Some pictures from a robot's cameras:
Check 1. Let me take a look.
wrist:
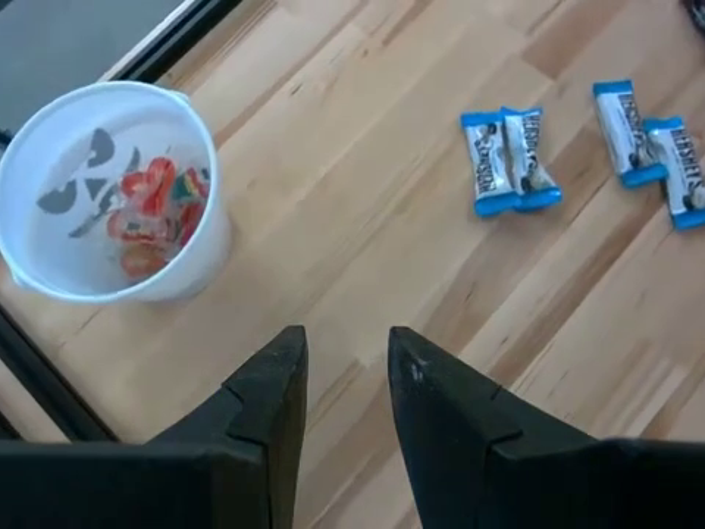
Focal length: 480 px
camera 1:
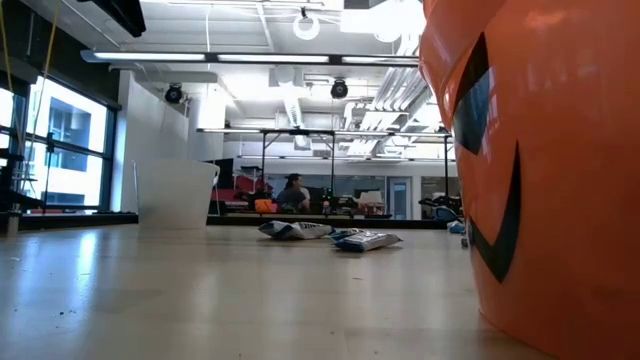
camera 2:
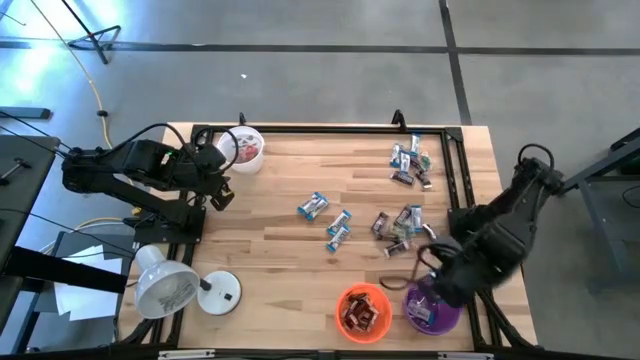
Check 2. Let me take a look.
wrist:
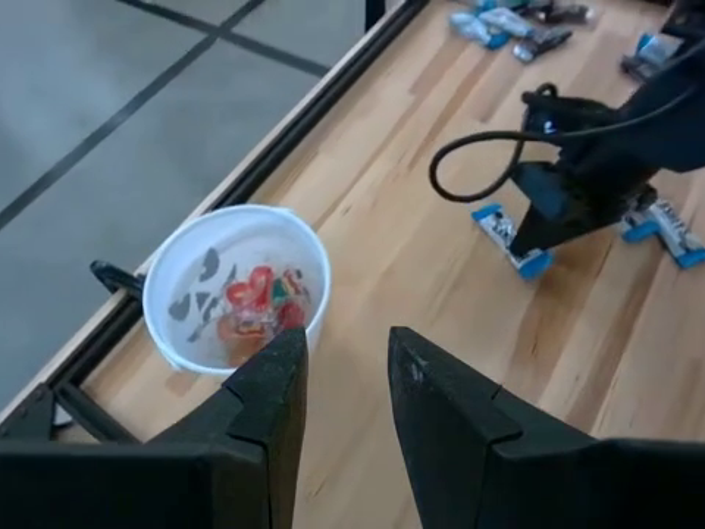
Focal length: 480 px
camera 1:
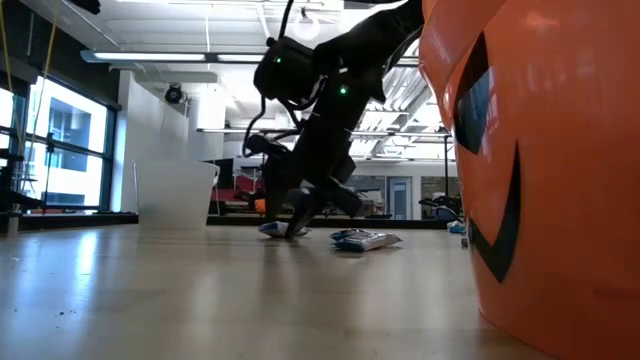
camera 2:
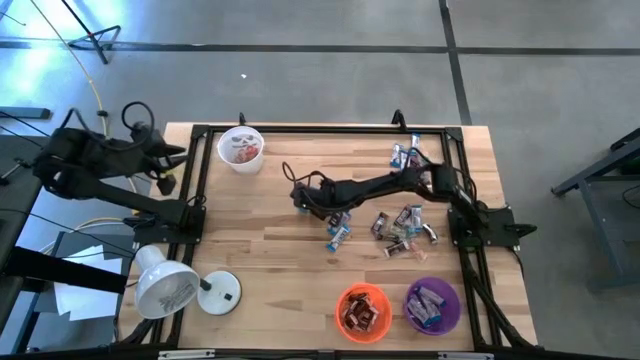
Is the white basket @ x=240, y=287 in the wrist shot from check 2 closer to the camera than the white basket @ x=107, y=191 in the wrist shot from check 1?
no
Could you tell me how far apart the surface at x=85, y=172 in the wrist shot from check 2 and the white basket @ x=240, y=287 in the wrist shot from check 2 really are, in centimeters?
166.6 centimeters
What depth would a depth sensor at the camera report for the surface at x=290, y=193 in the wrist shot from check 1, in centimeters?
40.6 centimeters
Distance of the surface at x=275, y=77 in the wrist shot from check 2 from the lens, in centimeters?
201.5 centimeters
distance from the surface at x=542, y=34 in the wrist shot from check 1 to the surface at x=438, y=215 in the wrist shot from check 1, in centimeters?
19.9 centimeters
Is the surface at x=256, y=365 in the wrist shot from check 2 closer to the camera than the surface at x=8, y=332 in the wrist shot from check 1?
yes
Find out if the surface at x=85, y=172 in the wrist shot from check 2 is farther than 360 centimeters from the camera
no
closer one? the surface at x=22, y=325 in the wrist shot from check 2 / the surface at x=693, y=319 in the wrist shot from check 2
the surface at x=693, y=319 in the wrist shot from check 2
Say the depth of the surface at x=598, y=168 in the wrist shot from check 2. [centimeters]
40.5 centimeters
